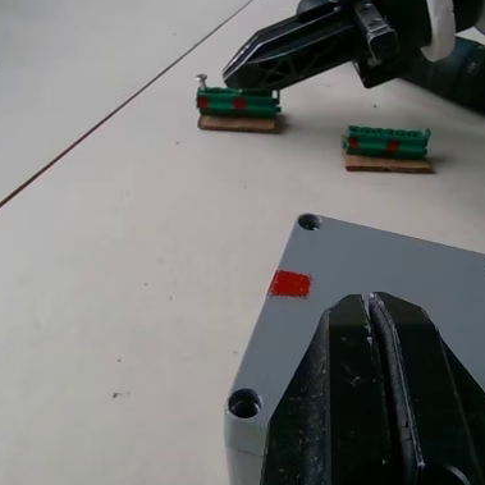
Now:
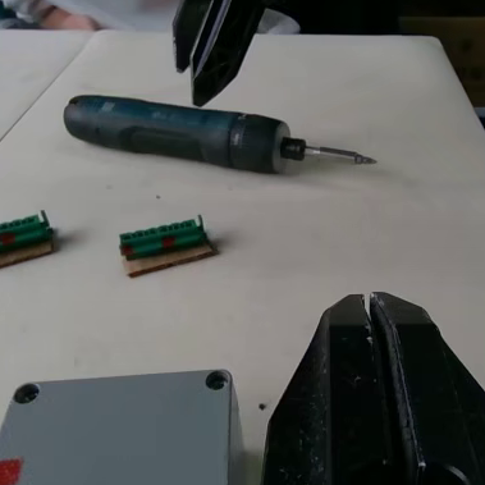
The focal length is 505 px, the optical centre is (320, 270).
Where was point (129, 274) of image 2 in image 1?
[347, 167]
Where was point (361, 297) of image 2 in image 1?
on the gripper
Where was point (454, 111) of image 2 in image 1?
out of view
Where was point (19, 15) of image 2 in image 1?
out of view
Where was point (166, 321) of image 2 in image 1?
[382, 219]
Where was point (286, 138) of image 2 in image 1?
out of view
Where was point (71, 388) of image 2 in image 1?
[349, 231]
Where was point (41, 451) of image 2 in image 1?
[326, 275]
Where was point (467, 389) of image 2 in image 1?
on the gripper
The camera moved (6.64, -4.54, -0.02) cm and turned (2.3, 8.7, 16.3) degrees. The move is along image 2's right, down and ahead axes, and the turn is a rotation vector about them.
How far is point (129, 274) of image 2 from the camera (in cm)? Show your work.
Same point in image 1: (347, 167)
Lens distortion: small
With the camera's turn undone = (347, 167) rotated by (-2.3, -8.7, -16.3) degrees = (244, 194)
Shift in x = 244 - 129 = 115 px
Pixels from centre = 244 - 320 = -76 px
Depth = (focal length * move right - pixels from centre * move ahead) / shift = (505 * 6.64 - (-76) * (-0.02)) / 115 = (3353.2 - 1.52) / 115 = 3351.68 / 115 = 29.1 cm
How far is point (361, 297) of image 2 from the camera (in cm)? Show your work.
Same point in image 1: it moves with the camera, so can't triangulate
Estimated depth ~ 9.3 cm
